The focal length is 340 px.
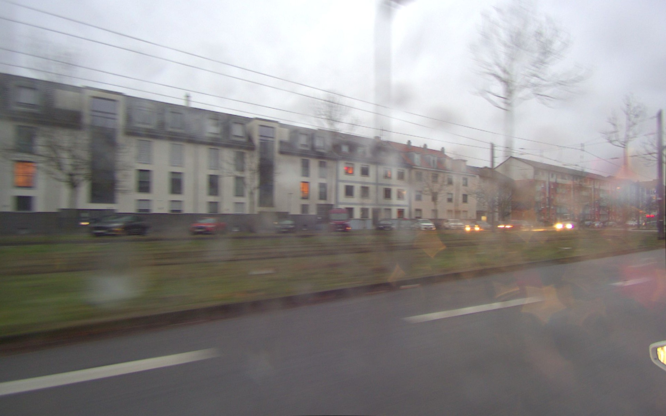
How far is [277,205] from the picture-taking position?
41.8 m

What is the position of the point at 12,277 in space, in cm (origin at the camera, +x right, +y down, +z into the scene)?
(-577, 116, 610)

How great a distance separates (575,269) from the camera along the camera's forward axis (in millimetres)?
9379

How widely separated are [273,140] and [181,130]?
34.7 ft

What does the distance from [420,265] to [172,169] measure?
1302 inches

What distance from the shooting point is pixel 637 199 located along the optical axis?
6104 cm

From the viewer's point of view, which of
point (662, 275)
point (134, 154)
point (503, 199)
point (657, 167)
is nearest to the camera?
point (662, 275)

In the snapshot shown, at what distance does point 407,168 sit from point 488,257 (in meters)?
47.0

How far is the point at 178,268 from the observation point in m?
7.01

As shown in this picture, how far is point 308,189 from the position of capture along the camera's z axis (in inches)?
1752

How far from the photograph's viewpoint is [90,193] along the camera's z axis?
102 feet

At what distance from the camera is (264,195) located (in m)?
40.9

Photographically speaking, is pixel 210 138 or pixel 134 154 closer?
pixel 134 154

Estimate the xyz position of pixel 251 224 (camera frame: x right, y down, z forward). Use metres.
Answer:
(-7.33, 1.19, 29.81)

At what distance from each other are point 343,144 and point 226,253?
40.3 metres

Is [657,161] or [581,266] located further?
[657,161]

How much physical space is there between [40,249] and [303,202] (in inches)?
1318

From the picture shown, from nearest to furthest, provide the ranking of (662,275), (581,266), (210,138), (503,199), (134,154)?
(662,275)
(581,266)
(503,199)
(134,154)
(210,138)

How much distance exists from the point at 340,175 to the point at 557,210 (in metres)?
48.5

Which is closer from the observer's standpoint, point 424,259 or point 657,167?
point 424,259

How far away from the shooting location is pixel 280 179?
42053 mm

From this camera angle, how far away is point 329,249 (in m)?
12.0

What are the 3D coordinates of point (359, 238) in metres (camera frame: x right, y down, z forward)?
(1.29, 1.45, 18.21)
